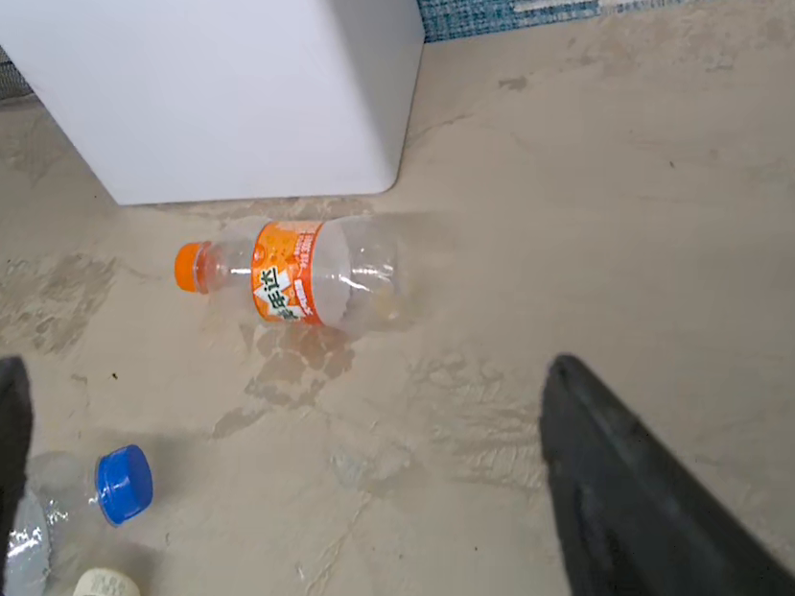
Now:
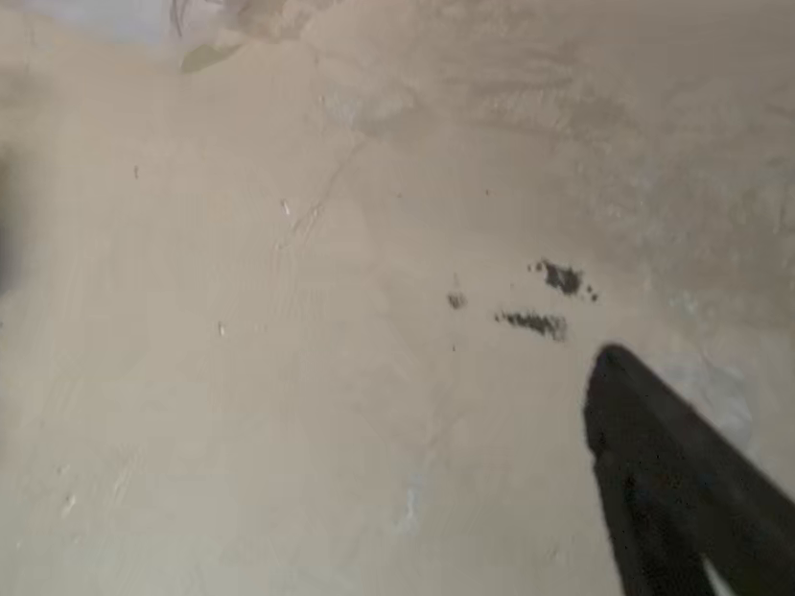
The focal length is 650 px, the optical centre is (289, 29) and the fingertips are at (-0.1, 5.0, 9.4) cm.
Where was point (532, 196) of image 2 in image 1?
[514, 551]
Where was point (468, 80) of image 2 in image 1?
[454, 439]
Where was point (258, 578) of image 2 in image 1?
out of view
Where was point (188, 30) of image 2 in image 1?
[221, 398]
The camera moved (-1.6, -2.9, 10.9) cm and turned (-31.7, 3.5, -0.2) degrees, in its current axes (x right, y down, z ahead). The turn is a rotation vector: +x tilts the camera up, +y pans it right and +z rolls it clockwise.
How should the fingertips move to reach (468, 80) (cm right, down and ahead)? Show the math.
Same point in image 1: (454, 439)
Lens distortion: small
Without the rotation = (454, 439) rotated by (31.7, -3.5, 0.2) degrees = (389, 33)
Shift in x = 389 - 468 = -79 px
Pixels from centre = 389 - 289 = 100 px
Depth = (focal length * move right - pixels from centre * move ahead) / shift = (650 * (-1.6) - 100 * 10.9) / (-79) = (-1040 - 1090) / (-79) = -2130 / (-79) = 27.0 cm
Right of the camera = (x - centre x) * depth / focal length = (468 - 289) * 27.0 / 650 = 7.4 cm
Down from the camera = (y - centre y) * depth / focal length = (80 - 29) * 27.0 / 650 = 2.1 cm
Offset = (right, down, depth) - fingertips = (7.4, 2.1, 27.0) - (-0.1, 5.0, 9.4) = (7.5, -2.9, 17.6) cm
Between the fingers? no
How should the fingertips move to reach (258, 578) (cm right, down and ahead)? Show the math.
Same point in image 1: out of view, so can't triangulate
Estimated depth: about 23.0 cm
Right of the camera: about -1.1 cm
Down from the camera: about 18.2 cm
Offset = (right, down, depth) - fingertips = (-1.1, 18.2, 23.0) - (-0.1, 5.0, 9.4) = (-1.0, 13.2, 13.6) cm
Between the fingers? no
